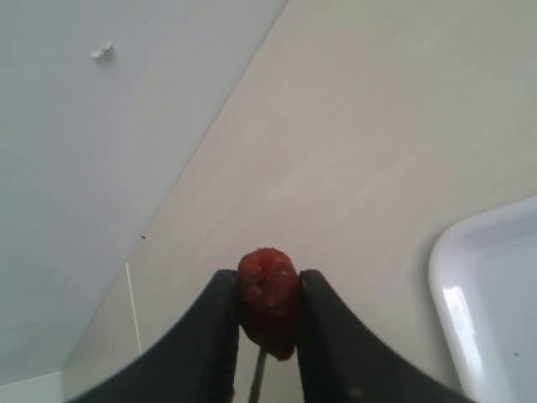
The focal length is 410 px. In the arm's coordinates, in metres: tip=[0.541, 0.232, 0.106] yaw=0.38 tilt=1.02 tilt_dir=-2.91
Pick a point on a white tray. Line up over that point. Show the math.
White tray: at (483, 259)
Where the gripper would land: (497, 228)
Error right in the picture ≈ -0.006 m
Error up in the picture ≈ -0.018 m
Picture right, in the arm's axes = (cos(yaw), sin(yaw)) = (cos(0.38), sin(0.38)) = (0.929, 0.371)
Picture up, in the arm's axes = (-sin(yaw), cos(yaw)) = (-0.371, 0.929)
Move = error right × picture right + error up × picture up = -0.006 × (0.929, 0.371) + (-0.018) × (-0.371, 0.929) = (0.001, -0.019) m
New position = tip + move = (0.541, 0.232) + (0.001, -0.019) = (0.542, 0.213) m
Length of the move = √(0.001² + (-0.019)²) = 0.019 m
Lined up to begin with (within 0.02 m)? 0.019 < 0.02, so yes
